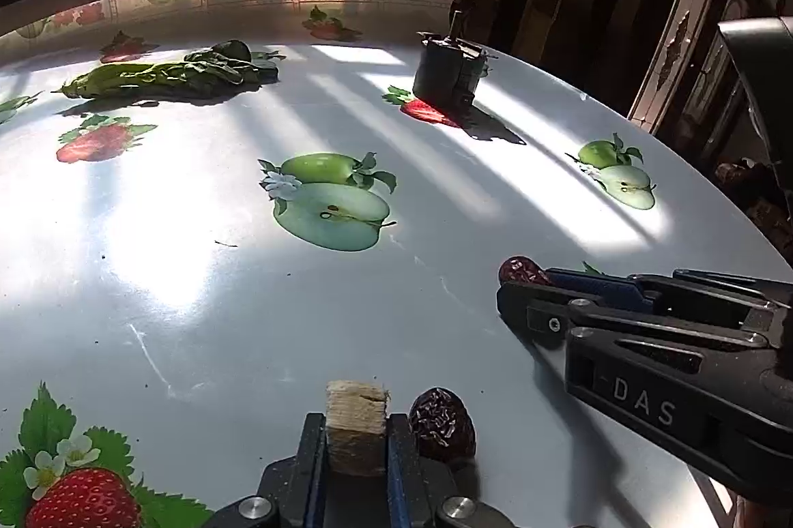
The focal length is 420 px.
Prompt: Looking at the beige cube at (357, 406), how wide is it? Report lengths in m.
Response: 0.015 metres.

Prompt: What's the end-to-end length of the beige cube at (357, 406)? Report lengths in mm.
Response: 26 millimetres.

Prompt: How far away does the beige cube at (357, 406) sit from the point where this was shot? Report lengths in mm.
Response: 109 millimetres.

